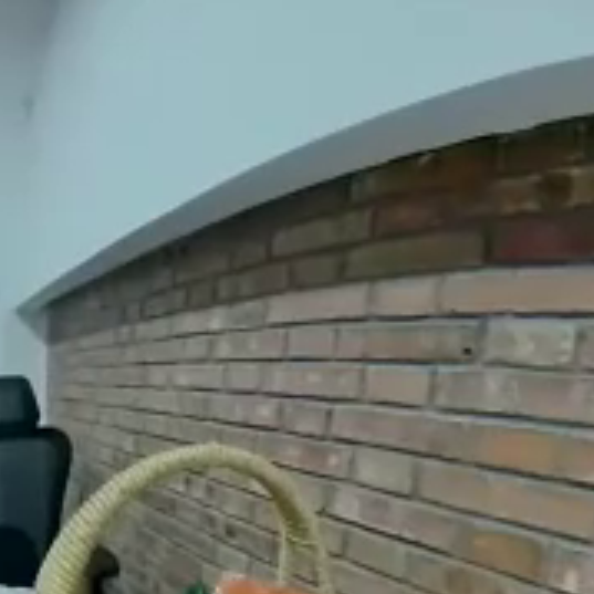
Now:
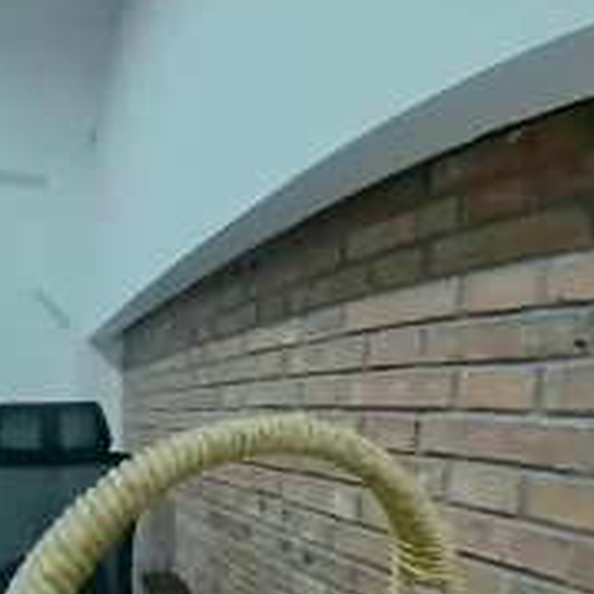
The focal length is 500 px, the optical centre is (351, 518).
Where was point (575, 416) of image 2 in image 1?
[461, 413]
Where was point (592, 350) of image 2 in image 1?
[477, 357]
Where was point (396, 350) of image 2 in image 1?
[312, 344]
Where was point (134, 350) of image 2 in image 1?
[61, 323]
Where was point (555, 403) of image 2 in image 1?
[445, 401]
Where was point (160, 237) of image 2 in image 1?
[94, 218]
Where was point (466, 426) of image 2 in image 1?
[370, 416]
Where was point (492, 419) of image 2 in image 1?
[393, 412]
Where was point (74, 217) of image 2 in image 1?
[4, 185]
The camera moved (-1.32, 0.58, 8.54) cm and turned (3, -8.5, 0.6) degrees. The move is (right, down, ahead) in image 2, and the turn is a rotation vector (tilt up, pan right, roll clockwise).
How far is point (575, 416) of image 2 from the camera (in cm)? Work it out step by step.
Same point in image 1: (461, 413)
Lens distortion: too large to triangulate
Depth by eye ≈ 49.0 cm
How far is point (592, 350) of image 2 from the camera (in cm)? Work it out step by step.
Same point in image 1: (477, 357)
Lens distortion: too large to triangulate
Depth by eye ≈ 46.6 cm
